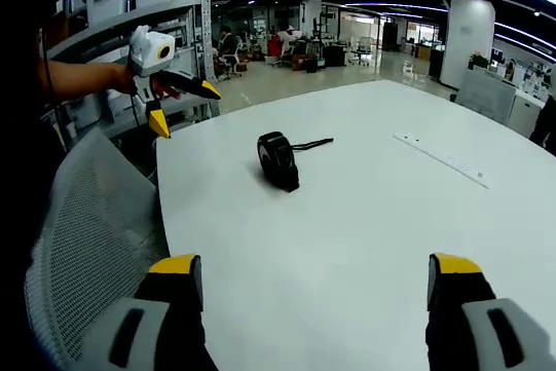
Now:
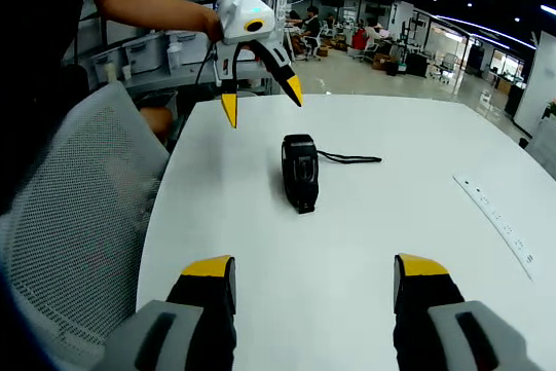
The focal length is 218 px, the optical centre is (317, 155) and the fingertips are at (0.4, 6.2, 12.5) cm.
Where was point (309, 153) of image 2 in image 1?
[284, 143]
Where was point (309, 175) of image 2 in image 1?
[289, 158]
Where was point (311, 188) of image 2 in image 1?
[292, 170]
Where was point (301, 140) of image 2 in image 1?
[274, 135]
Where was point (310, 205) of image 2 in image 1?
[295, 183]
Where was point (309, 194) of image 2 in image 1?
[292, 175]
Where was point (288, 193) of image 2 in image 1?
[272, 181]
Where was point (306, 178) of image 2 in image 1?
[288, 161]
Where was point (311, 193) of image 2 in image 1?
[294, 174]
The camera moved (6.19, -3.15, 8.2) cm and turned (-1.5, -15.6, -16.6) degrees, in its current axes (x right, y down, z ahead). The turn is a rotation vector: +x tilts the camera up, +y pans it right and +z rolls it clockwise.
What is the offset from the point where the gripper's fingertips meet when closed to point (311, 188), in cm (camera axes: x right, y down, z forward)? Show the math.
In image 1: (292, 170)
Lens distortion: small
Corrected for the turn = (292, 170) rotated by (1.5, 15.6, 16.6) degrees = (348, 165)
Shift in x = 348 - 311 = 37 px
Pixels from centre = 348 - 317 = 31 px
Depth = (focal length * move right - pixels from centre * move ahead) / shift = (218 * 6.19 - 31 * 8.2) / 37 = (1349.42 - 254.2) / 37 = 1095.22 / 37 = 29.6 cm
Right of the camera = (x - centre x) * depth / focal length = (311 - 317) * 29.6 / 218 = -0.8 cm
Down from the camera = (y - centre y) * depth / focal length = (188 - 155) * 29.6 / 218 = 4.5 cm
From the fingertips = (right, down, depth) - fingertips = (-0.8, 4.5, 29.6) - (0.4, 6.2, 12.5) = (-1.2, -1.7, 17.1) cm
Would closing now pinch that exact spot? no
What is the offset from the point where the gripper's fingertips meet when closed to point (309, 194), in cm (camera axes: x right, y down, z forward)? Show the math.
In image 1: (292, 175)
Lens distortion: small
Corrected for the turn = (292, 175) rotated by (1.5, 15.6, 16.6) degrees = (347, 170)
Shift in x = 347 - 309 = 38 px
Pixels from centre = 347 - 317 = 30 px
Depth = (focal length * move right - pixels from centre * move ahead) / shift = (218 * 6.19 - 30 * 8.2) / 38 = (1349.42 - 246) / 38 = 1103.42 / 38 = 29.0 cm
Right of the camera = (x - centre x) * depth / focal length = (309 - 317) * 29.0 / 218 = -1.1 cm
Down from the camera = (y - centre y) * depth / focal length = (194 - 155) * 29.0 / 218 = 5.2 cm
From the fingertips = (right, down, depth) - fingertips = (-1.1, 5.2, 29.0) - (0.4, 6.2, 12.5) = (-1.5, -1.0, 16.5) cm
Would closing now pinch that exact spot? no
